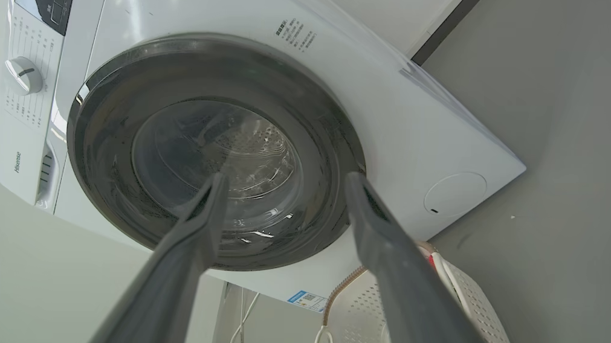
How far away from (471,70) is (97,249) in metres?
1.54

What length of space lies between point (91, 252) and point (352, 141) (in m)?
1.32

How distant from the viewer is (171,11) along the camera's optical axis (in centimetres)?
35.7

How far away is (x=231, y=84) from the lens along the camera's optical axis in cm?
39.0

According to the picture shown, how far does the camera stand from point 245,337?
4.101ft

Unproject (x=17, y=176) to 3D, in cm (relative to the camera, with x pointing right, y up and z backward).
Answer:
(-55.2, -1.1, -52.0)

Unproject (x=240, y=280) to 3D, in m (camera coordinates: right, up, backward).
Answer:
(-0.161, -0.269, -0.731)

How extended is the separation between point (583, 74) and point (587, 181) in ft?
0.71

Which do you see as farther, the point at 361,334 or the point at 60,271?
the point at 60,271

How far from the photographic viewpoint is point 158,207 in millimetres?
570

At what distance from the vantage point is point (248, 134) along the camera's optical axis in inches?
20.59

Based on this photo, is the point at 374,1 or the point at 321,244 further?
the point at 374,1

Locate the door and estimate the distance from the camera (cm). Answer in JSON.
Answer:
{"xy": [214, 150], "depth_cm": 53.7}

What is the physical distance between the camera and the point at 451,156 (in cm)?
52.2

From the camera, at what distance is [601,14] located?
1.897ft

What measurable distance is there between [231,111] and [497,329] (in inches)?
20.41

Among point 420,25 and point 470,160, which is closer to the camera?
point 470,160

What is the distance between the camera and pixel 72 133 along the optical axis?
420mm
